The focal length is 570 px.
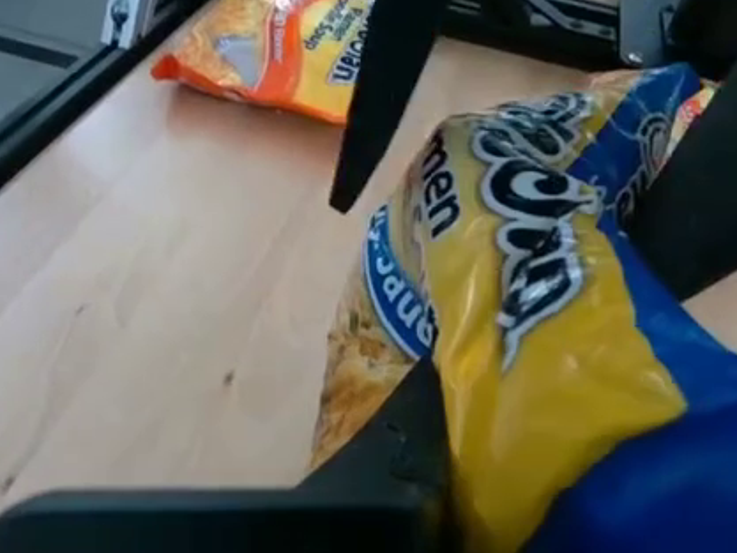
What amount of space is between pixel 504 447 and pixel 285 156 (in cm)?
26.8

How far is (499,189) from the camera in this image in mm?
83

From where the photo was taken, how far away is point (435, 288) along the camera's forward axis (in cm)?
8.2

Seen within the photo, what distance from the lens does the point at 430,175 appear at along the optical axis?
95mm

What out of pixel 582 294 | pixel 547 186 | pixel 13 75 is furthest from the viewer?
pixel 13 75

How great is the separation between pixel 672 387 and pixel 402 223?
62 mm

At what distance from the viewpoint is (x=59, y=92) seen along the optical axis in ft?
1.067

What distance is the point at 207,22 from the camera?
33.2cm

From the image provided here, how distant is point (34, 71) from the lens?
5.334 feet

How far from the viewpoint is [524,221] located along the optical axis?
7.6cm

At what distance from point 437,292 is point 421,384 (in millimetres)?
15

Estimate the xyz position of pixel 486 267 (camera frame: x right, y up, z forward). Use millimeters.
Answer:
(15, 1, 73)

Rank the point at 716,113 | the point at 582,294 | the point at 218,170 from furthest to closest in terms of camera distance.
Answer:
the point at 218,170
the point at 716,113
the point at 582,294

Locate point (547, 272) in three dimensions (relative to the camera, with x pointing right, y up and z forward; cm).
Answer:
(2.1, 0.0, 6.6)

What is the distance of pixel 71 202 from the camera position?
276 millimetres

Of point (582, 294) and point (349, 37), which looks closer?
point (582, 294)

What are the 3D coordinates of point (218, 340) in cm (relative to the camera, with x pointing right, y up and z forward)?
(-5.8, -2.5, 23.3)

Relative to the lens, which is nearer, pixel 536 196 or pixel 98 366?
pixel 536 196

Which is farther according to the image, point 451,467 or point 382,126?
point 382,126

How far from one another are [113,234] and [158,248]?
2.2cm

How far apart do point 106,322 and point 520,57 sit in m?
0.308

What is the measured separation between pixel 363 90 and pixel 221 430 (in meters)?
0.148

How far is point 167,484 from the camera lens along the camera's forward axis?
0.643 ft
